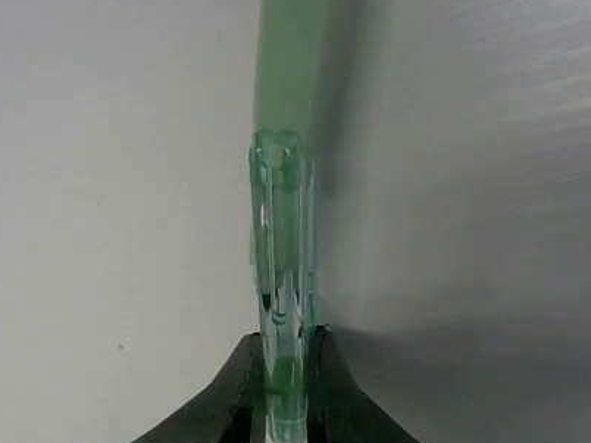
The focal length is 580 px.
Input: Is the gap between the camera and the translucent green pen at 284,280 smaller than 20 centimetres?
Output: yes
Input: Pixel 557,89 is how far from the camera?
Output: approx. 11.2 centimetres
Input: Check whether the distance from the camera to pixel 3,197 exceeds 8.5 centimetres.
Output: yes
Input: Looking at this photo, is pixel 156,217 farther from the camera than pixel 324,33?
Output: yes
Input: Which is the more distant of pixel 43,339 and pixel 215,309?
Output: pixel 43,339
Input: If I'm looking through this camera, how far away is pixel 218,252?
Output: approx. 16.2 centimetres
